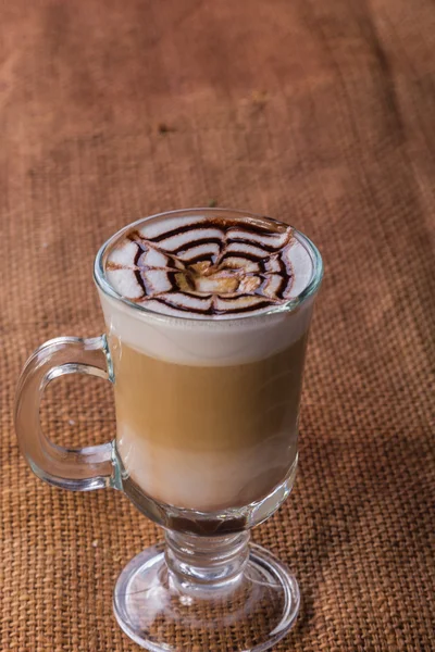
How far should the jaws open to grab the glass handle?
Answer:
37 mm
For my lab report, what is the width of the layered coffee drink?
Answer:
64 mm
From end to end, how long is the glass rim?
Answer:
75 mm
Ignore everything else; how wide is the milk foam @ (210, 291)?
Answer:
68 mm
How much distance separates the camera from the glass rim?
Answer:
449 mm
